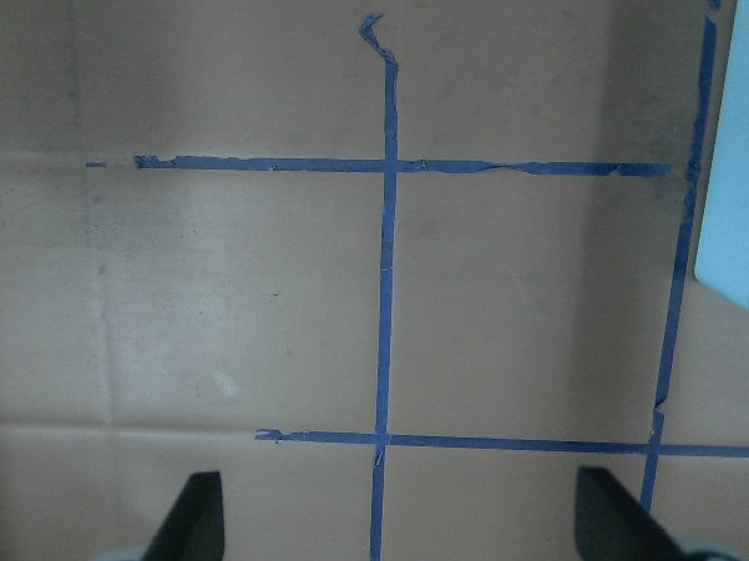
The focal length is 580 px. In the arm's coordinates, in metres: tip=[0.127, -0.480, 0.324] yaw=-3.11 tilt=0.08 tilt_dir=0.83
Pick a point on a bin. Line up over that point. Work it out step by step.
Bin: pixel (724, 223)
Going straight down, the gripper lands at: (390, 282)
Gap right in the picture ≈ 0.248 m
Gap up in the picture ≈ 0.049 m
Picture right, in the arm's axes = (cos(yaw), sin(yaw)) = (cos(-3.11), sin(-3.11)) = (-1.000, -0.032)
Picture up, in the arm's axes = (-sin(yaw), cos(yaw)) = (0.032, -1.000)
Move = gap right × picture right + gap up × picture up = 0.248 × (-1.000, -0.032) + 0.049 × (0.032, -1.000) = (-0.246, -0.057) m
Target = tip + move = (0.127, -0.480) + (-0.246, -0.057) = (-0.119, -0.537) m
Distance to move = √((-0.246)² + (-0.057)²) = 0.253 m
Lined up before moving (within 0.02 m)? 0.253 ≥ 0.02, so no
